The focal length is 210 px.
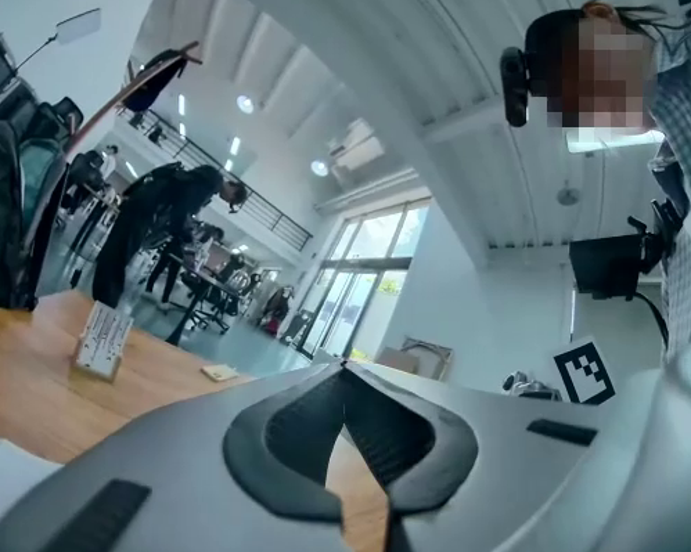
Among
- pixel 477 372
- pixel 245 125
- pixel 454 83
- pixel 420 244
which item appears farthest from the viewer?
pixel 245 125

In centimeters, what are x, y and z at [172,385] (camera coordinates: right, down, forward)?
(-44.9, 29.9, 42.7)

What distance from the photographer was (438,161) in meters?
1.66

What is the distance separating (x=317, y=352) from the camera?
3.37 metres

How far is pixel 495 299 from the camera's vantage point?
2394 mm

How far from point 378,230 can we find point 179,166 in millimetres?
4385

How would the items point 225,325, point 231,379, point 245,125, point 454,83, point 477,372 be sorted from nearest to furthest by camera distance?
point 231,379
point 454,83
point 477,372
point 225,325
point 245,125

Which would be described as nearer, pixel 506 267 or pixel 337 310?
pixel 506 267

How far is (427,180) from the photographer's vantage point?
1.84 metres

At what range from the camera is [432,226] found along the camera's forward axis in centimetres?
372.7

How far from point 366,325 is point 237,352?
228.9 cm

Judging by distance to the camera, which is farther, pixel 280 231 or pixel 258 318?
pixel 280 231

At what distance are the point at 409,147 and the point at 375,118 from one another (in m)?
0.38

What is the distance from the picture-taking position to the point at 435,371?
242.2cm

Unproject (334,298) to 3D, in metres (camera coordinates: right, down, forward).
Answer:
(-0.252, 0.515, 4.830)

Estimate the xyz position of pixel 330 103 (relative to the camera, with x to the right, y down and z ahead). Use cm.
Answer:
(-31.5, -385.5, 379.2)

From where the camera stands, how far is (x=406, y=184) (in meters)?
4.42

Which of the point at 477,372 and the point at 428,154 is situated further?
the point at 477,372

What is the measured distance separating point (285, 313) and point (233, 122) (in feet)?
17.54

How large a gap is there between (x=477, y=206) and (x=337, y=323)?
3.38 metres

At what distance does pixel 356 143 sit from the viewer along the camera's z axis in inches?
174.94

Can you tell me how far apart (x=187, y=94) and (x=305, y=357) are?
7173 mm

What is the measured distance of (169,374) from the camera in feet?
1.52
